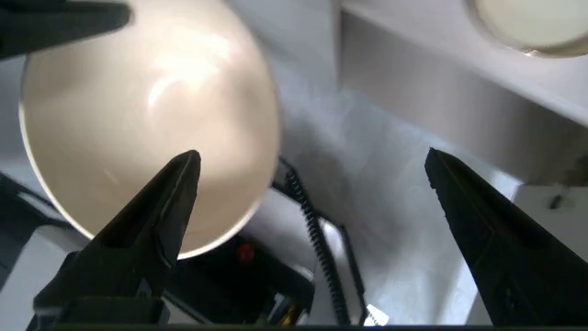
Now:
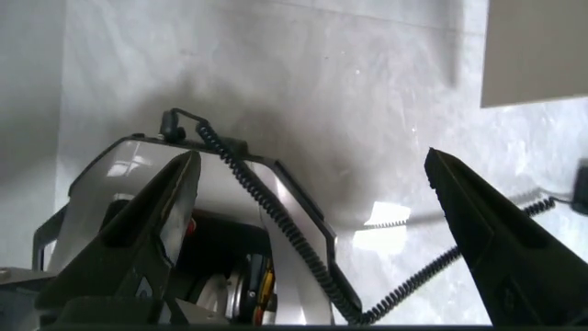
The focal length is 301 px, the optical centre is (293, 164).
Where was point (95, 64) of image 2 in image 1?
hidden
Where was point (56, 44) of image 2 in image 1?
hidden
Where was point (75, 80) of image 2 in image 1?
hidden
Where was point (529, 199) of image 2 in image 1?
out of view
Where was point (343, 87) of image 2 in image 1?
[406, 176]
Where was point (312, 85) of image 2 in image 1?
[380, 165]
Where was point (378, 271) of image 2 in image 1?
out of view
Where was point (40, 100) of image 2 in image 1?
hidden
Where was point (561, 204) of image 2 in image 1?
out of view
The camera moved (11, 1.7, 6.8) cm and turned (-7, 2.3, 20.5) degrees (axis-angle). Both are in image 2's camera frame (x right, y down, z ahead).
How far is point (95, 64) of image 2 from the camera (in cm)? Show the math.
Same point in image 1: hidden, so can't triangulate
Estimated depth ≈ 69.4 cm
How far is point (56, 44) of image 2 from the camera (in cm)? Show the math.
Same point in image 1: hidden, so can't triangulate
Estimated depth ≈ 67.5 cm
